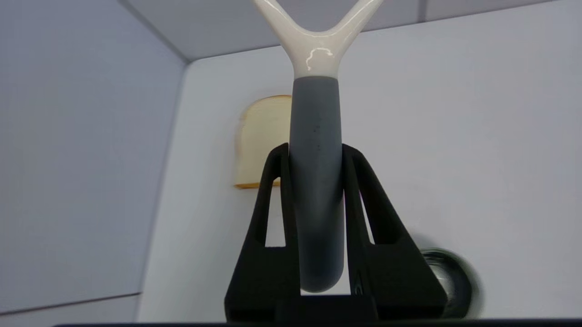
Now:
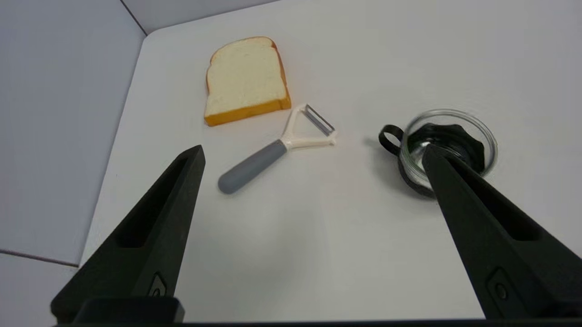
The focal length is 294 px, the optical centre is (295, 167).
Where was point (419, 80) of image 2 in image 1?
[440, 174]
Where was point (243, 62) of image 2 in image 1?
[270, 127]
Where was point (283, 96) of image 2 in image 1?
hidden
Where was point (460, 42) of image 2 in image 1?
[496, 133]
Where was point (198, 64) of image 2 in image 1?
[232, 112]
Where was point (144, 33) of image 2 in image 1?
[185, 62]
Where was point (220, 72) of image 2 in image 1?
[249, 135]
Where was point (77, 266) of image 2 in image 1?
[140, 293]
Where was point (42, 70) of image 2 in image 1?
[103, 149]
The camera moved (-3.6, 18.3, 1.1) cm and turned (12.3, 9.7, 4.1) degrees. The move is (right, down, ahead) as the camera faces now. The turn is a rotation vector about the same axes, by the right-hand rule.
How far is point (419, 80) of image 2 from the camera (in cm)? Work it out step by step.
Match in image 1: (440, 174)
Lens distortion: small
With the camera's turn undone = (440, 174) rotated by (-12.3, -9.7, -4.1) degrees = (387, 228)
Disparity in y = 228 − 80 = 148 px
Pixels from centre = 228 − 167 = 61 px
Depth = (focal length × move down − pixels from centre × move ahead) / disparity = (294 × 18.3 − 61 × 1.1) / 148 = (5380.2 − 67.1) / 148 = 5313.1 / 148 = 35.9 cm
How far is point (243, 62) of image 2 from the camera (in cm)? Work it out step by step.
Match in image 1: (270, 127)
Lens distortion: small
With the camera's turn undone = (270, 127) rotated by (-12.3, -9.7, -4.1) degrees = (218, 194)
Disparity in y = 194 − 62 = 132 px
Pixels from centre = 194 − 167 = 27 px
Depth = (focal length × move down − pixels from centre × move ahead) / disparity = (294 × 18.3 − 27 × 1.1) / 132 = (5380.2 − 29.7) / 132 = 5350.5 / 132 = 40.5 cm
